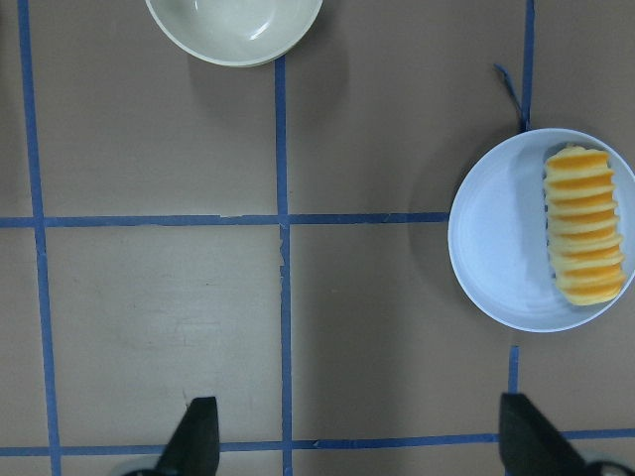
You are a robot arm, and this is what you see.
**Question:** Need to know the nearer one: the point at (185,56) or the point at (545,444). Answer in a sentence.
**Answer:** Between the point at (185,56) and the point at (545,444), the lens is nearest to the point at (545,444).

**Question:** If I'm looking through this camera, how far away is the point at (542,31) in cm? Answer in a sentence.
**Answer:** The point at (542,31) appears at a camera distance of 45.2 cm.

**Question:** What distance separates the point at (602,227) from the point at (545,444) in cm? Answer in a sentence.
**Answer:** The vector from the point at (602,227) to the point at (545,444) has a length of 38.2 cm.

